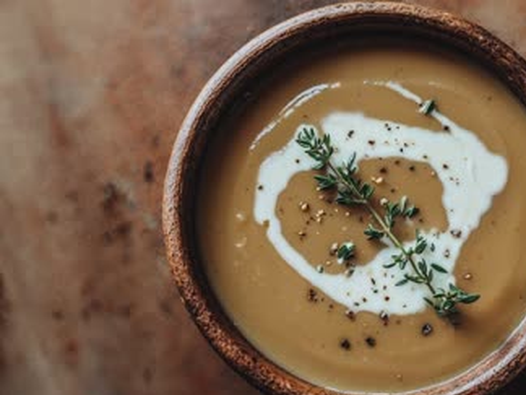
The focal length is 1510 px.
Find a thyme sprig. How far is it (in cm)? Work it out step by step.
Pixel: (382, 221)
Edge pixels: (301, 130), (457, 311)
Apparent size = sqrt((457 - 301)^2 + (311 - 130)^2) = 239 px
Physical size ≈ 6.8 cm
Distance from the camera = focal length * physical size / apparent size = 1510 * 6.8 / 239 = 43.0 cm
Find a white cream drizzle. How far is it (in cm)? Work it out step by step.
Pixel: (421, 147)
Edge pixels: (258, 221), (505, 169)
Apparent size = sqrt((505 - 258)^2 + (221 - 169)^2) = 252 px
Physical size ≈ 7.3 cm
Distance from the camera = focal length * physical size / apparent size = 1510 * 7.3 / 252 = 43.7 cm
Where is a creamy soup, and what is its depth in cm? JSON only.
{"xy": [327, 239], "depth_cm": 43.7}
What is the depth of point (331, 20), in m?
0.44
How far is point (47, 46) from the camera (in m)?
0.49
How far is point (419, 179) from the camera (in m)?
0.44
